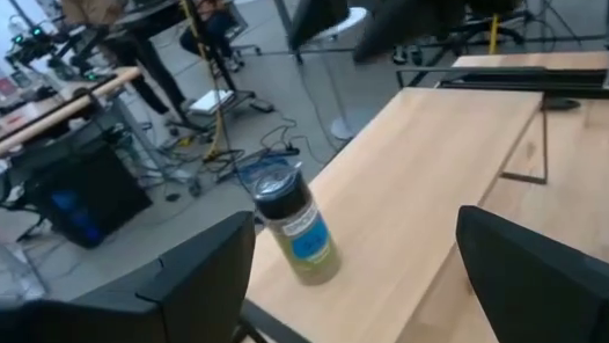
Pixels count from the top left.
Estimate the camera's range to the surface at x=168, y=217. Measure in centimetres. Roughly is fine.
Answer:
233 cm
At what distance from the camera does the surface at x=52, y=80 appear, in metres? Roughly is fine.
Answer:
2.35 m
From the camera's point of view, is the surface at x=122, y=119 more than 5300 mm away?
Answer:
No
